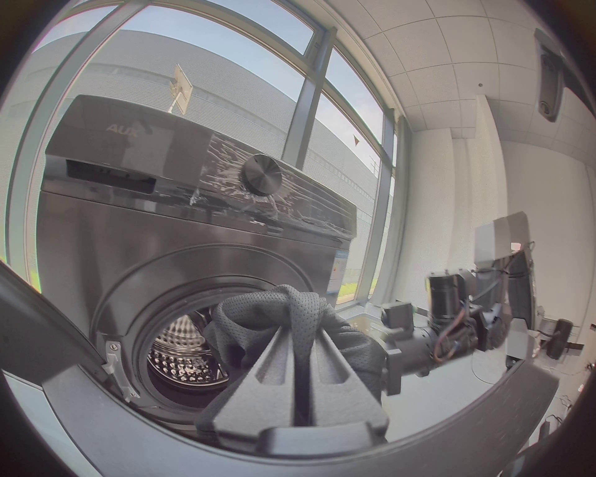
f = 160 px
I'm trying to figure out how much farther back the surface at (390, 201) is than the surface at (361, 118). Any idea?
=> 0.65 m
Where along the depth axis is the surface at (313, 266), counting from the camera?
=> 0.33 m
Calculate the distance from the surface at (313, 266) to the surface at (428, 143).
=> 3.08 m
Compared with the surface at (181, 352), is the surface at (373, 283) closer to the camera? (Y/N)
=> N
